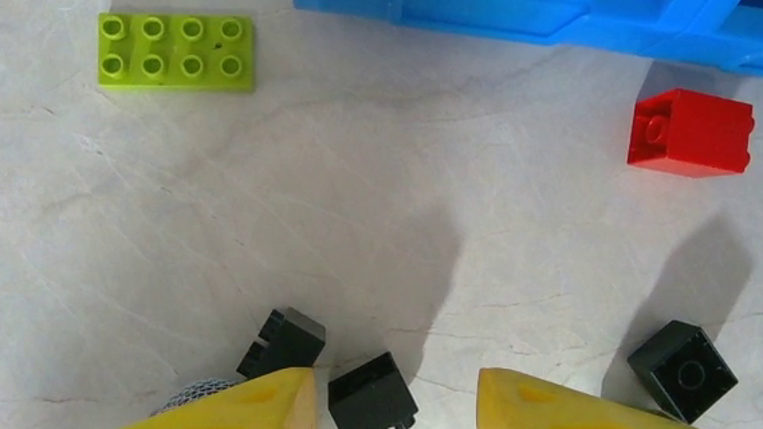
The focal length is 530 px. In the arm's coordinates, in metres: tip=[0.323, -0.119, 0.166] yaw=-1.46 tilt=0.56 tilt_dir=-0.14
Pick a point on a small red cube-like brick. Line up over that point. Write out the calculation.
Small red cube-like brick: pixel (689, 133)
Going straight down, the gripper lands at: (343, 305)
Offset right in the image ~ 0.148 m
Offset up in the image ~ 0.074 m
Image right, in the arm's axes = (cos(yaw), sin(yaw)) = (cos(-1.46), sin(-1.46)) = (0.111, -0.994)
Image up, in the arm's axes = (-sin(yaw), cos(yaw)) = (0.994, 0.111)
Move = offset right * image right + offset up * image up = 0.148 * (0.111, -0.994) + 0.074 * (0.994, 0.111) = (0.090, -0.139) m
Goal = tip + move = (0.323, -0.119) + (0.090, -0.139) = (0.413, -0.258) m
Distance to move = sqrt(0.090**2 + (-0.139)**2) = 0.166 m
Lined up to begin with (within 0.02 m)? 0.166 >= 0.02, so no
